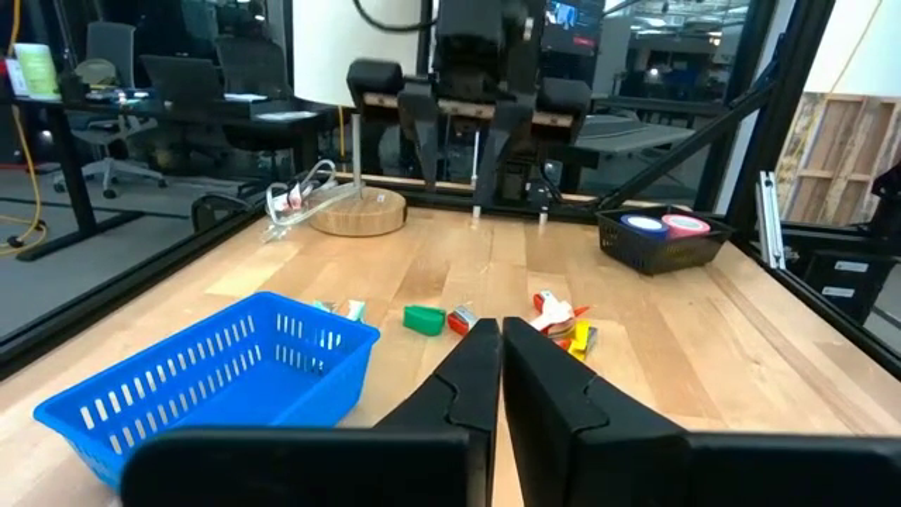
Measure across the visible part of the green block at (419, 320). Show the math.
Physical span: about 3.8 cm
Edges: (404, 318), (443, 323)
Apparent span = sqrt((443 - 404)^2 + (323 - 318)^2) = 39 px
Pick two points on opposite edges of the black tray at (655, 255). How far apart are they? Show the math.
Physical span: about 17.7 cm
Edges: (600, 245), (731, 233)
Apparent span = sqrt((731 - 600)^2 + (245 - 233)^2) = 132 px
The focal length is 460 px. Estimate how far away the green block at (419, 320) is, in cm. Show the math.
Distance from the camera = focal length * physical span / apparent span = 460 * 3.8 / 39 = 44.8 cm
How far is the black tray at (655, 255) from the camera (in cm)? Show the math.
Distance from the camera = focal length * physical span / apparent span = 460 * 17.7 / 132 = 61.7 cm
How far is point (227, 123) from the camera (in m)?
2.004
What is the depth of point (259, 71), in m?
2.648
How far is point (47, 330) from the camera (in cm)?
35.8
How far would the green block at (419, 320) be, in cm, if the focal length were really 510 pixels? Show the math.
Distance from the camera = focal length * physical span / apparent span = 510 * 3.8 / 39 = 49.7 cm
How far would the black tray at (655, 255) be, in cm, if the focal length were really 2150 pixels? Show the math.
Distance from the camera = focal length * physical span / apparent span = 2150 * 17.7 / 132 = 288.3 cm
